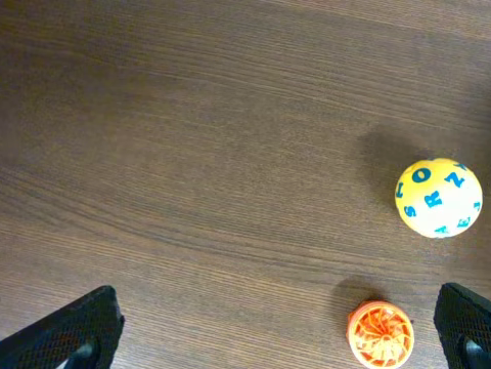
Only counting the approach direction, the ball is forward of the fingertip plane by 5.9 inches.
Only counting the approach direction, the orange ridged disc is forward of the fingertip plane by 4.5 inches.
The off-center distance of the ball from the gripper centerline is 4.7 inches right.
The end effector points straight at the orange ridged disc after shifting 3.1 inches right and 5.8 inches down.
